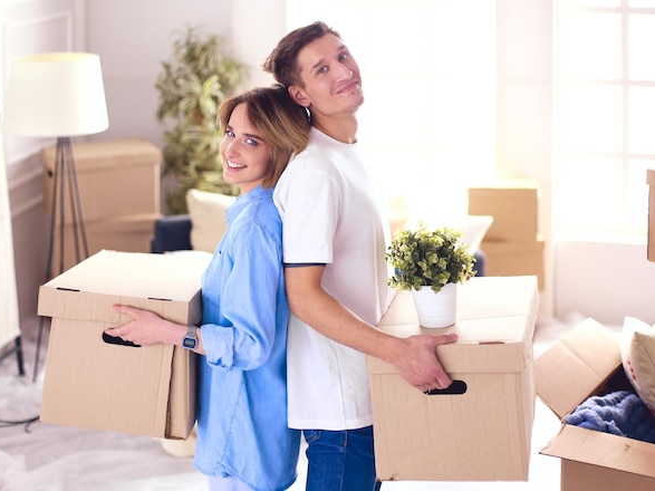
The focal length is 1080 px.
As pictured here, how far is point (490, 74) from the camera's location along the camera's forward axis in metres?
5.87

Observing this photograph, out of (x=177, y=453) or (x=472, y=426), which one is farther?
(x=177, y=453)

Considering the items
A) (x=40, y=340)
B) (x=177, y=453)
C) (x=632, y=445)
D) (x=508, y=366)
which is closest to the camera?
(x=508, y=366)

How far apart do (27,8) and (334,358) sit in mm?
3823

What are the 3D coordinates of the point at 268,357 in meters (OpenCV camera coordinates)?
(-0.14, 0.26, 2.52)

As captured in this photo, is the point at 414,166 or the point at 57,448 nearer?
the point at 57,448

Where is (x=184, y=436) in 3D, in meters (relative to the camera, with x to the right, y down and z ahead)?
(-0.34, 0.46, 2.61)

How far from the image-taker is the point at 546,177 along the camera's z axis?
5891 mm

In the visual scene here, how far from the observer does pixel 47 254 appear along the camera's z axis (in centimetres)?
611

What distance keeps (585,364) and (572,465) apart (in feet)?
2.17

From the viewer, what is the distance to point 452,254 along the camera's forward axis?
2.47 meters

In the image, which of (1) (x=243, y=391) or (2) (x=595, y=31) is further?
(2) (x=595, y=31)

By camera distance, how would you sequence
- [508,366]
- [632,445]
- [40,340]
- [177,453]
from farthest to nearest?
[40,340]
[177,453]
[632,445]
[508,366]

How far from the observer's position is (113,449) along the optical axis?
4.40 meters

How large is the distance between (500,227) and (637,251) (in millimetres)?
746

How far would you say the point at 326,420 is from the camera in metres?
2.50

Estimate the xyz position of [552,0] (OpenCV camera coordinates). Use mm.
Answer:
(1178, -1280, 5676)

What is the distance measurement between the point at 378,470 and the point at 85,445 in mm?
2312

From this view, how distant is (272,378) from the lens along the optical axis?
258 centimetres

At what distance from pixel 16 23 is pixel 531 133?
9.05 ft

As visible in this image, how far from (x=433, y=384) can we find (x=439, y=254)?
0.99 feet

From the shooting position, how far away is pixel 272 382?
8.47 feet

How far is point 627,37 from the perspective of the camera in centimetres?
575
